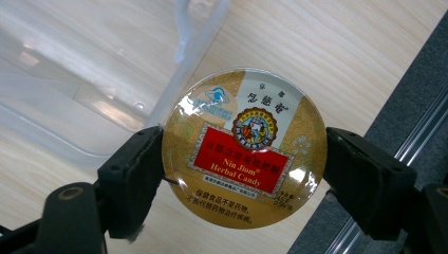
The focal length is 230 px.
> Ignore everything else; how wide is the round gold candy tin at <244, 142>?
Best guess: 6.4 centimetres.
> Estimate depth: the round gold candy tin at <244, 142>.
8.8 centimetres.
